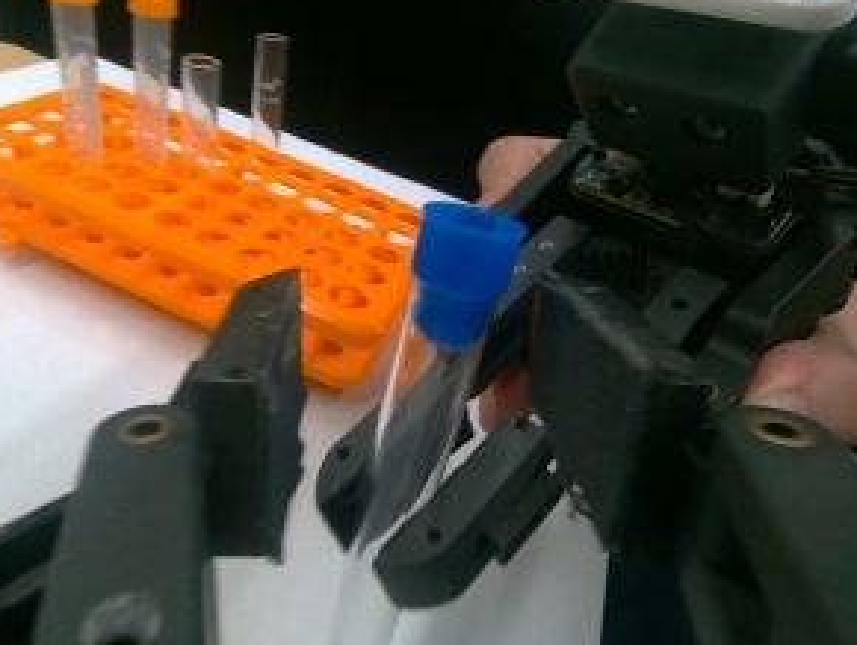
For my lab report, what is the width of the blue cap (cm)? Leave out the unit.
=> 1.4
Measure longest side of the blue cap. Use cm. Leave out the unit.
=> 2.2
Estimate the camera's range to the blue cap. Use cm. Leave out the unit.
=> 9.4
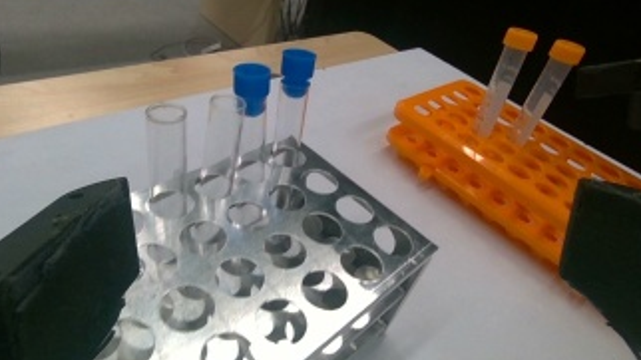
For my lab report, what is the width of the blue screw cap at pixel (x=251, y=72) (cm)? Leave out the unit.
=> 1.5
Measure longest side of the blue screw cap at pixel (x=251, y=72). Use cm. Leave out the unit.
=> 2.2
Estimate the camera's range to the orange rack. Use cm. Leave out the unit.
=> 31.1
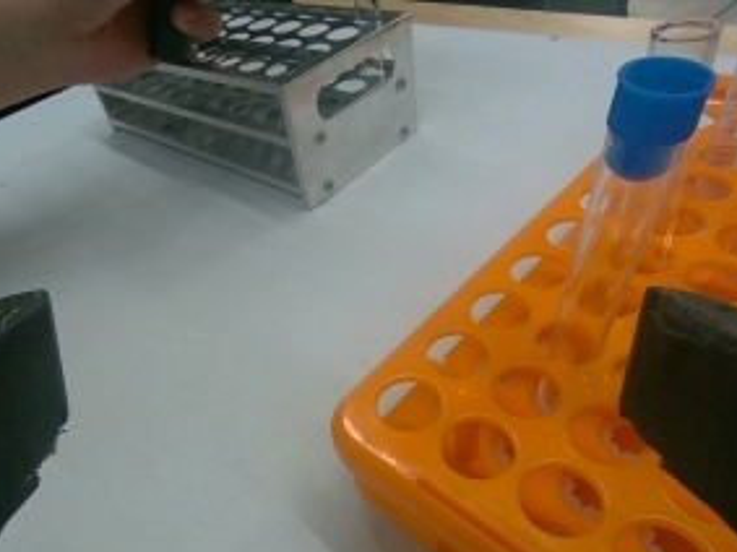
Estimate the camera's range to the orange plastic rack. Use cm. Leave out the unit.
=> 13.6
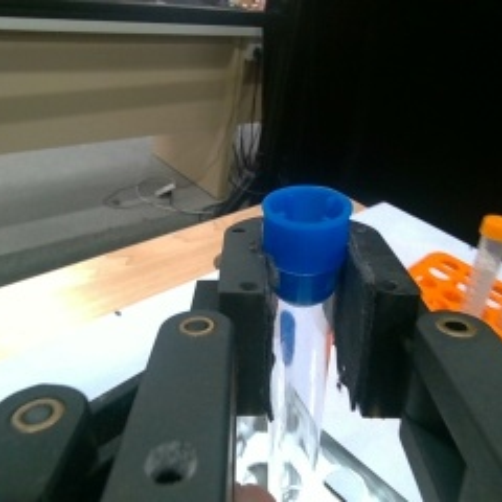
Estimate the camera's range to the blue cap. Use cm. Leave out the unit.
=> 10.6
